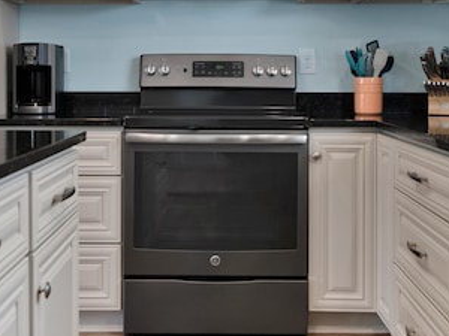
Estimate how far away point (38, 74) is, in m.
2.609
